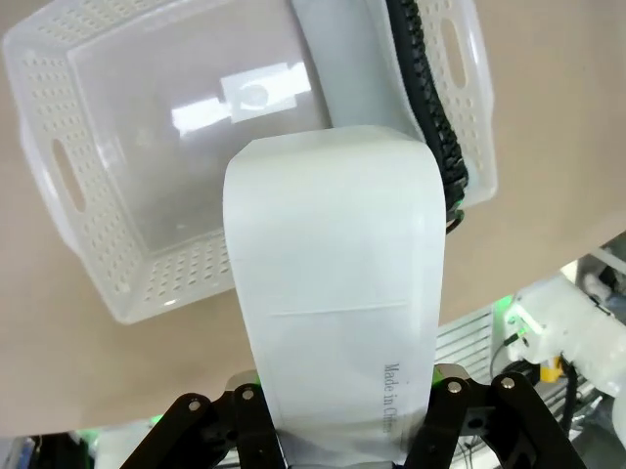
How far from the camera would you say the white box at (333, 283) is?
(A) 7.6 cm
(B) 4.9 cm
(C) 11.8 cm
A
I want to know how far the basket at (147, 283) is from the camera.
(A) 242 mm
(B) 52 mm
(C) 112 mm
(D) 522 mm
A
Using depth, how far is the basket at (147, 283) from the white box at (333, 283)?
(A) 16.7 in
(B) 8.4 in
B
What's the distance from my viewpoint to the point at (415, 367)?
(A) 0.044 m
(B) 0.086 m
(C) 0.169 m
B
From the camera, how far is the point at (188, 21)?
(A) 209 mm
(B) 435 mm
A
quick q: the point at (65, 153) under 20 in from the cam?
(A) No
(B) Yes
B
